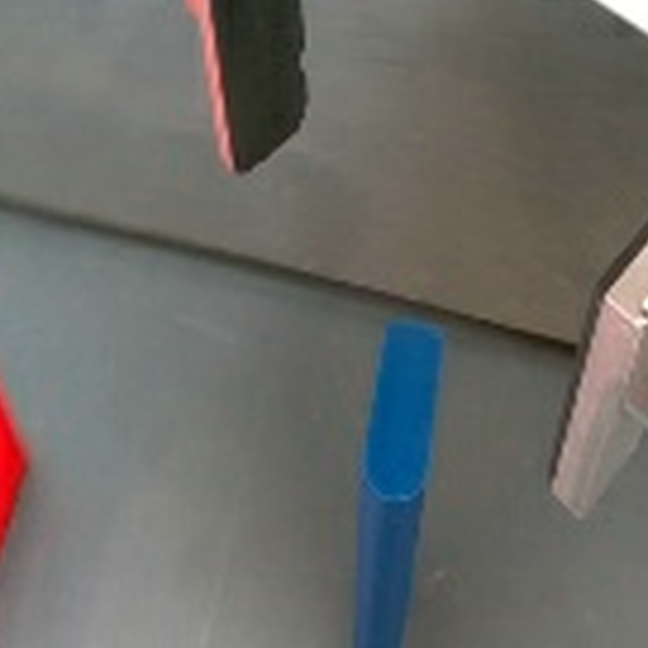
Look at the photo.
- deeper of the point at (207, 636) and the point at (207, 421): point at (207, 421)
- depth reading for the point at (140, 269) (centimeters): 33
- distance camera to the point at (588, 597) (centimeters): 25
- the point at (607, 383) depth (from camera) (centimeters): 11
- the point at (278, 364) ↔ the point at (140, 269) distance (centimeters): 7
- the point at (231, 507) → the point at (607, 383) length (centimeters): 18
- depth at the point at (278, 364) (centimeters): 31
- the point at (207, 421) distance from the point at (588, 597) (centimeters): 15
